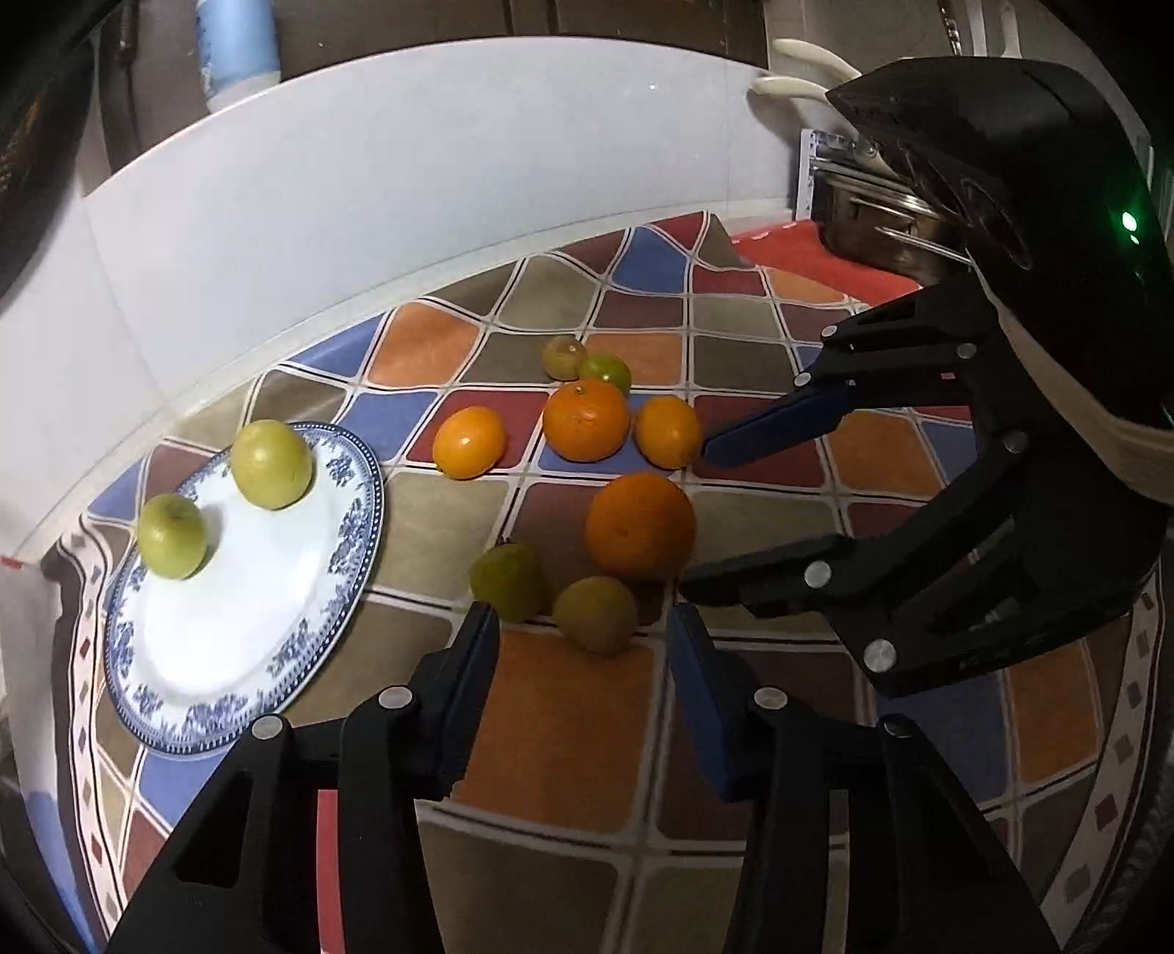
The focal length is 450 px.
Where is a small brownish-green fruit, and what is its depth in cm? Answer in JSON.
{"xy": [596, 613], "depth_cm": 14.5}
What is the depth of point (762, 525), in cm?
18.6
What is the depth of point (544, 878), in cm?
9.9
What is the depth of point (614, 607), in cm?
14.6
